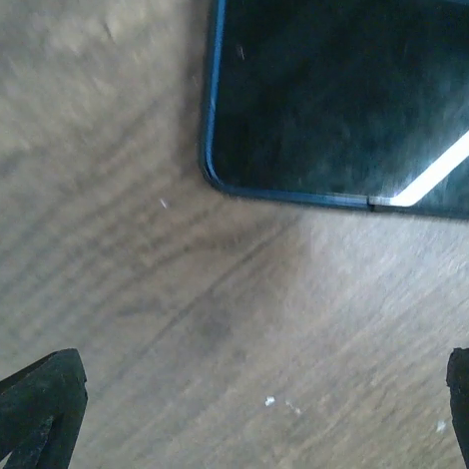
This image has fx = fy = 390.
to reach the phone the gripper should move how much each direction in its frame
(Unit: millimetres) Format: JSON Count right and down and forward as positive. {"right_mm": 37, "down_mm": -57, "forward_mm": 69}
